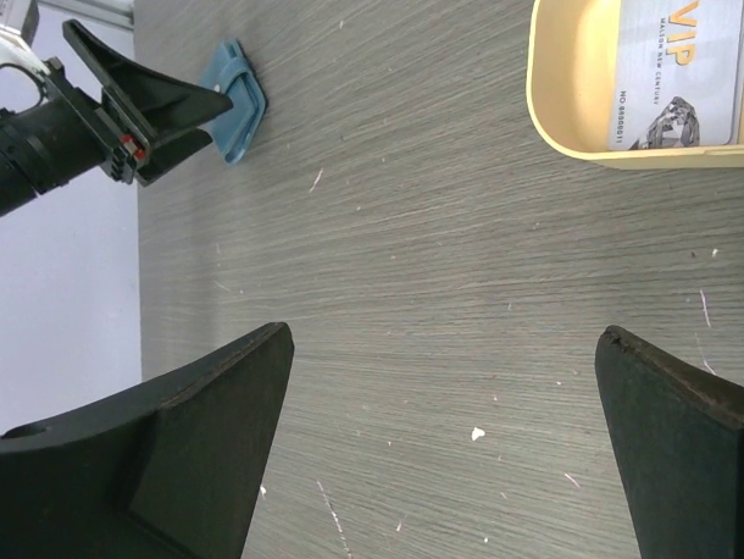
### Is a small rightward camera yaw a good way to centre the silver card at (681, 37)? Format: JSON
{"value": "yes"}

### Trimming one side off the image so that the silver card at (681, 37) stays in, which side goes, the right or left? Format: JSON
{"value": "left"}

